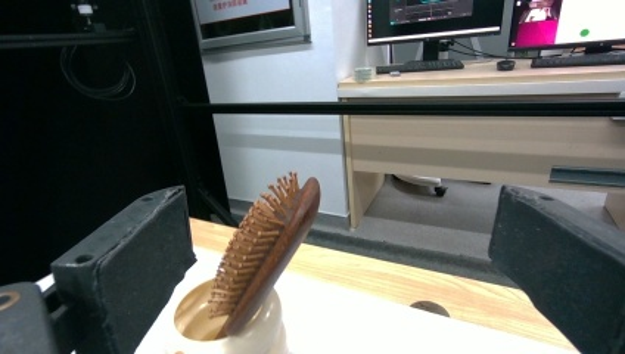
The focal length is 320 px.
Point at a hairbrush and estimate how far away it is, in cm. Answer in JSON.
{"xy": [274, 226], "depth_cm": 20.6}
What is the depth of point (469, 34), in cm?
143.5
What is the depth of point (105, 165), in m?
1.350
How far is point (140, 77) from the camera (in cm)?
142.6
